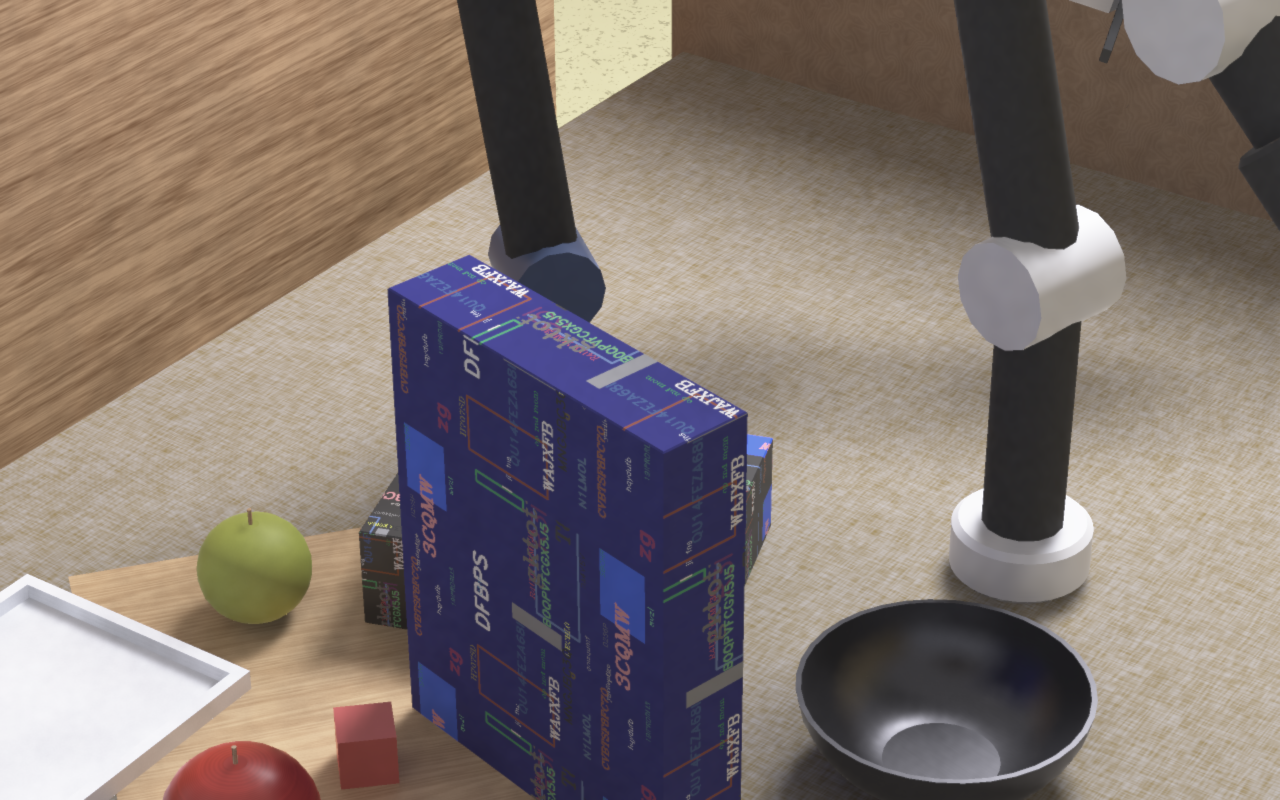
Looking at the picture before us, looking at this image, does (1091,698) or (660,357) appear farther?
(660,357)

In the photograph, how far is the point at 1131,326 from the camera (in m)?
1.94

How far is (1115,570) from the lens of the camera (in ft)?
5.56

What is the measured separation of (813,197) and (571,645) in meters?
0.75

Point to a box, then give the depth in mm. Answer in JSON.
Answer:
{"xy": [567, 545], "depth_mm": 1399}

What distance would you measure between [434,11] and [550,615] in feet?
3.12

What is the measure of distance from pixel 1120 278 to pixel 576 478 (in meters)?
0.39

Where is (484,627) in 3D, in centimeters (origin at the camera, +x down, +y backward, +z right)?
(12.0, -149.0, -8.2)

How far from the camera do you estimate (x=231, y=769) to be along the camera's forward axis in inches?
55.78

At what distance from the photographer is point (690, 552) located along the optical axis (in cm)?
135.1

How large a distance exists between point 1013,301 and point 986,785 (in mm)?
281

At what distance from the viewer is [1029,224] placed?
5.118ft

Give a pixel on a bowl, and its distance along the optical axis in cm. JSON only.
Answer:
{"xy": [945, 701], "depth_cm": 157.4}

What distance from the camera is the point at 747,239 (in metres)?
2.05

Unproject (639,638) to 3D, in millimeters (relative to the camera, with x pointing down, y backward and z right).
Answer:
(116, -1379, 0)

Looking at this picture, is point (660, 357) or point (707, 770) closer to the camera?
point (707, 770)

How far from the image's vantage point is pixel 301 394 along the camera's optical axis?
1872 mm

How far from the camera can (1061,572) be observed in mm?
1656

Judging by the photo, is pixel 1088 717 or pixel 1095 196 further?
pixel 1095 196
